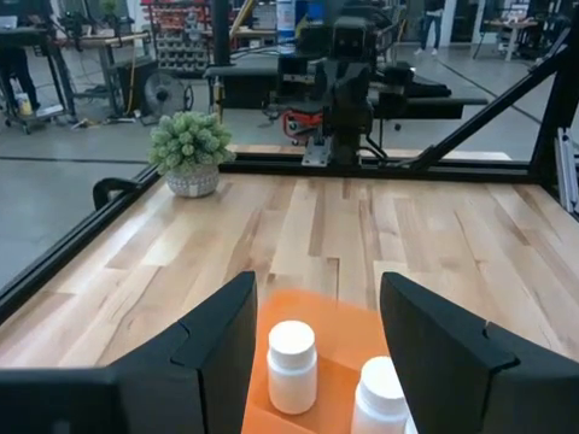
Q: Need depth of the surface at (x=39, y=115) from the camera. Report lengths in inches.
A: About 138.7 inches.
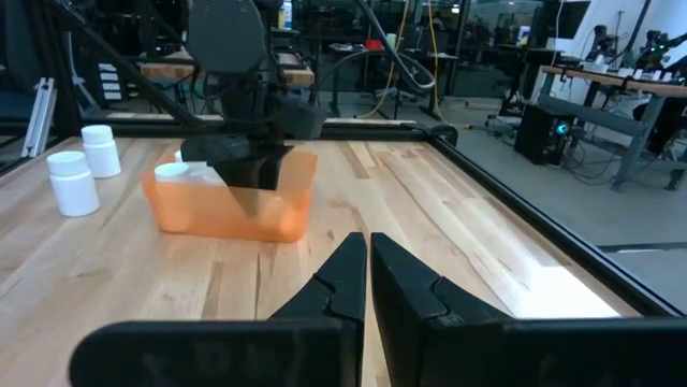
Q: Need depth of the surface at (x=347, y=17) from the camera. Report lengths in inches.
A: About 154.5 inches.
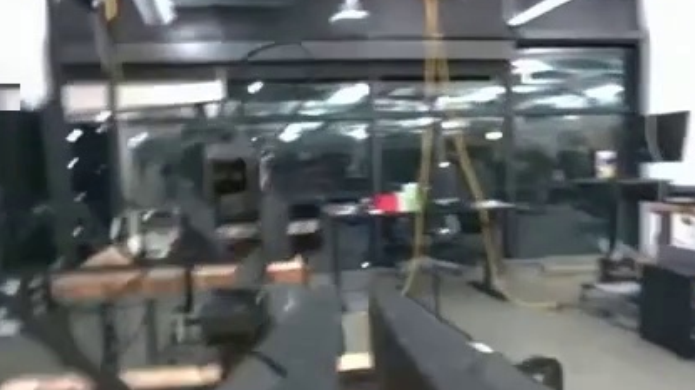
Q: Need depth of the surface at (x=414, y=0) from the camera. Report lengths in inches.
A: About 190.0 inches.
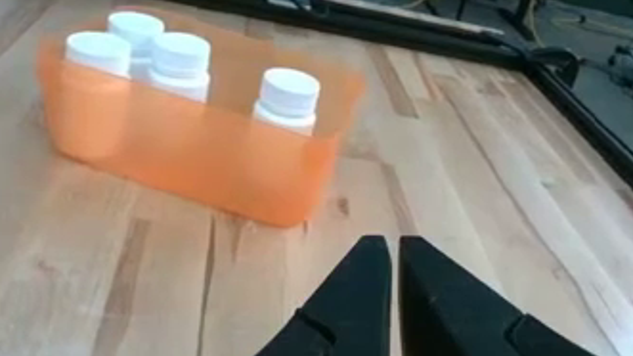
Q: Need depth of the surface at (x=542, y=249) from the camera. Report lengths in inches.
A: About 16.5 inches.
